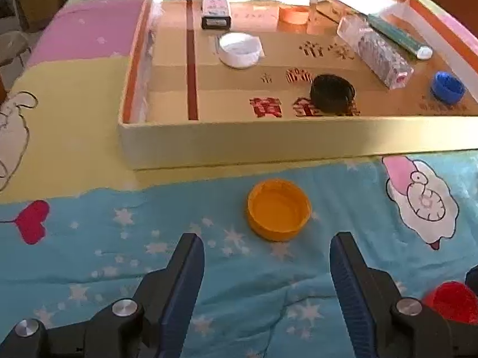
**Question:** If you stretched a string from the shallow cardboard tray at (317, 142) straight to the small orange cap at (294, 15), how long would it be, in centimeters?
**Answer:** Around 16.9 cm.

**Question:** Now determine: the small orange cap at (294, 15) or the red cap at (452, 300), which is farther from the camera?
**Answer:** The small orange cap.

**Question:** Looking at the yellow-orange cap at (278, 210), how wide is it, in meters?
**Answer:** Around 0.031 m.

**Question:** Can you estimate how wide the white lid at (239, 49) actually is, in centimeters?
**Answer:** Around 3.4 cm.

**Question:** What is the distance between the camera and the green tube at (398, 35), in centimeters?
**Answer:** Around 30.9 cm.

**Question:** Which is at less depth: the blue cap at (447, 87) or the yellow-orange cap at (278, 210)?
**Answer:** The yellow-orange cap.

